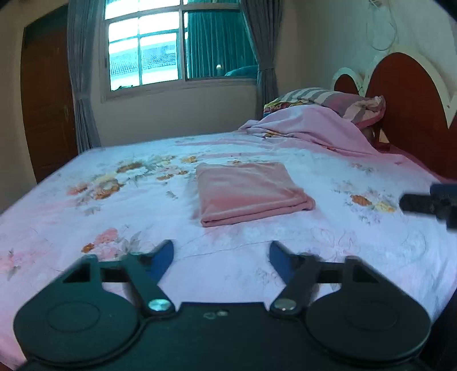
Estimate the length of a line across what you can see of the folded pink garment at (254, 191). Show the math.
True span ≈ 24.6 cm
Opposite edges: (198, 195), (303, 189)
Span in the image = √((303 − 198)² + (195 − 189)²) = 105 px
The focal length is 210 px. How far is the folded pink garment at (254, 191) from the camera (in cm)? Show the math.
Depth = focal length × true span ÷ span in the image = 210 × 24.6 ÷ 105 = 49.2 cm
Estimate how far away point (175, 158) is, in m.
0.91
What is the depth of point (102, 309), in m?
0.05
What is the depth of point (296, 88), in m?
2.02
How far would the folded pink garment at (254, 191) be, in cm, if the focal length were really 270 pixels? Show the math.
Depth = focal length × true span ÷ span in the image = 270 × 24.6 ÷ 105 = 63.3 cm
